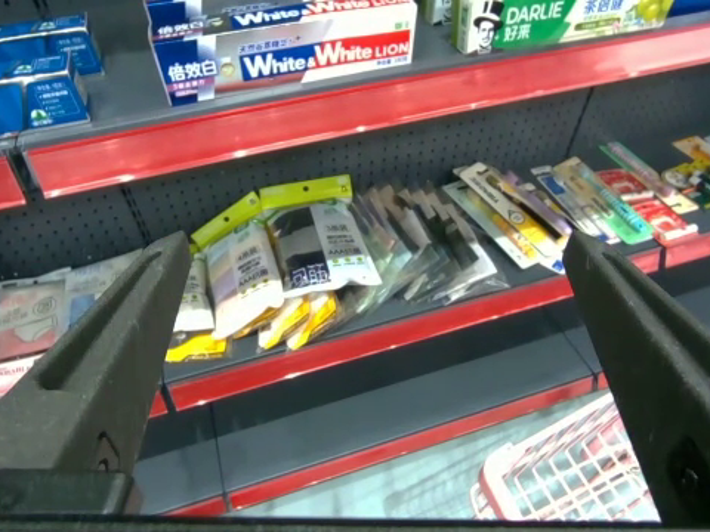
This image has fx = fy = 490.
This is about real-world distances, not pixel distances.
spatial distance the spot at pixel (666,203) to the spot at pixel (528,181):
24.9 centimetres
lens-to-spot at pixel (231,99) distance:
42.6 centimetres
lens-to-spot at pixel (666,203) distance:
95.3 centimetres
camera range to the spot at pixel (358,237):
77.0 centimetres
